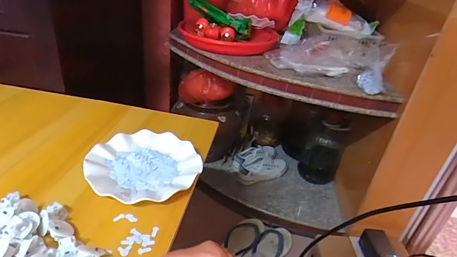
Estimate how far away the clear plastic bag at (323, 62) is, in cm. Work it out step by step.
Opposite edges: (264, 53), (384, 88)
Physical size ≈ 37.9 cm
Size in the image = sqrt((384 - 264)^2 + (88 - 53)^2) = 125 px
Focal length ≈ 310 px
Depth = focal length * physical size / size in the image = 310 * 37.9 / 125 = 94.0 cm
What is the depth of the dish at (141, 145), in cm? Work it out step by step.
Opposite edges: (82, 172), (203, 162)
Physical size ≈ 20.9 cm
Size in the image = sqrt((203 - 82)^2 + (172 - 162)^2) = 121 px
Depth = focal length * physical size / size in the image = 310 * 20.9 / 121 = 53.5 cm
